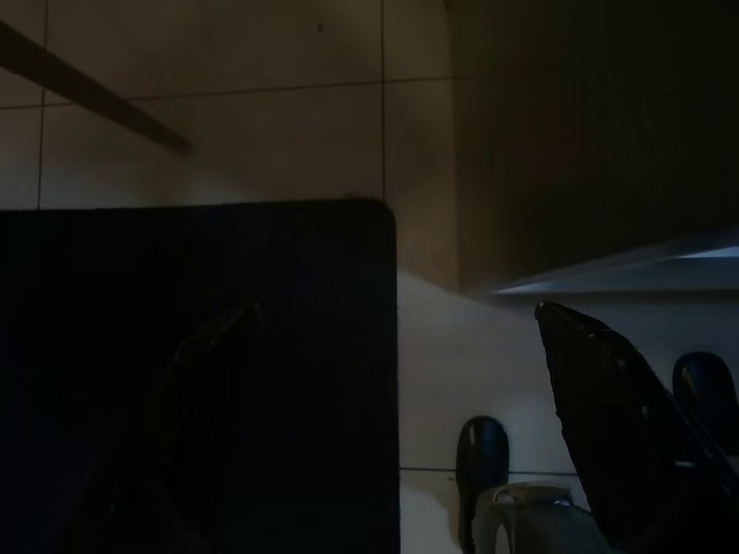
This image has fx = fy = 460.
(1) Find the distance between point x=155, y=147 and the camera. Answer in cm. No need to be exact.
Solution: Close to 75 cm.
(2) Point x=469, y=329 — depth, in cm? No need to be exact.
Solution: The depth is 66 cm.
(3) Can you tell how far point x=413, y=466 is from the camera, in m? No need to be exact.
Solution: I'd say 0.65 m.
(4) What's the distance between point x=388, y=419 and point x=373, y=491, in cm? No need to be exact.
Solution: Around 10 cm.
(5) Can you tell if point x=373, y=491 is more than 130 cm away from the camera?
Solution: no
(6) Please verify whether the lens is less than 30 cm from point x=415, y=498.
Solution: no
